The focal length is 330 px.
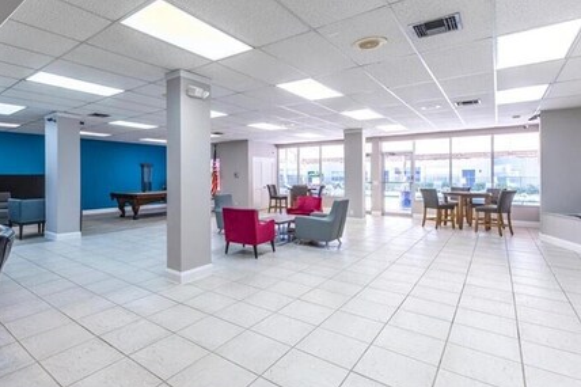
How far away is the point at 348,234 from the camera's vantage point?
7902mm

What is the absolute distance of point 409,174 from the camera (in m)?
11.6

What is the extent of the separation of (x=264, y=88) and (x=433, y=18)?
2.52 m

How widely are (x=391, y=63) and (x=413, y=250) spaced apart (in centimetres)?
359

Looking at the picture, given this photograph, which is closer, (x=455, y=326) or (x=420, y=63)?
(x=455, y=326)

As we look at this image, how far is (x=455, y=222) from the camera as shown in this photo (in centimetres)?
921

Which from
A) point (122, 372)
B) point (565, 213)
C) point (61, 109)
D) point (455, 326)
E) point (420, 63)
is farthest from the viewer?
point (565, 213)

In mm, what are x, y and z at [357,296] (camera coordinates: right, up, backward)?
(670, -1097, -3878)

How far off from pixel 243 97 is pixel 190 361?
13.4ft

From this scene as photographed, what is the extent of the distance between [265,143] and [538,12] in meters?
10.9

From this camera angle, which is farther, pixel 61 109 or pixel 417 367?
pixel 61 109

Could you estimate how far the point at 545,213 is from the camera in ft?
25.1

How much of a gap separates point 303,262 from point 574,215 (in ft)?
17.8

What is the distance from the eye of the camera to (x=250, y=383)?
2191 mm

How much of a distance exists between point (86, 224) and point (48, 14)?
754 cm

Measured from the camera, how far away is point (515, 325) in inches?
134

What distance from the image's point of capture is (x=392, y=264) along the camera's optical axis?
17.6 ft

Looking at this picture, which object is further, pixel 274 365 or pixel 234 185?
pixel 234 185

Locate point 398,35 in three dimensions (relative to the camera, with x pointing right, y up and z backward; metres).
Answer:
(0.96, 1.48, -3.19)

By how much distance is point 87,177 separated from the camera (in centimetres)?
1048

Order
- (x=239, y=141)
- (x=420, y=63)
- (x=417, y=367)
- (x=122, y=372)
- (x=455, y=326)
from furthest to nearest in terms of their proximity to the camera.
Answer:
(x=239, y=141)
(x=420, y=63)
(x=455, y=326)
(x=417, y=367)
(x=122, y=372)

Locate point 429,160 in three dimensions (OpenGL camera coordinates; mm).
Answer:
(4251, 1117, -11452)

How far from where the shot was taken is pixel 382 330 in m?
3.09
